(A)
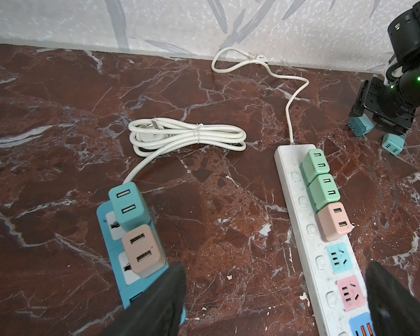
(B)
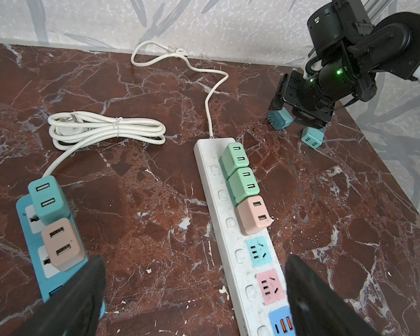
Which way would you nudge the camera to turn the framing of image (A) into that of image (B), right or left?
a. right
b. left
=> a. right
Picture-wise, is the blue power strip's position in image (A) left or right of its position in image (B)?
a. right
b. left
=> a. right
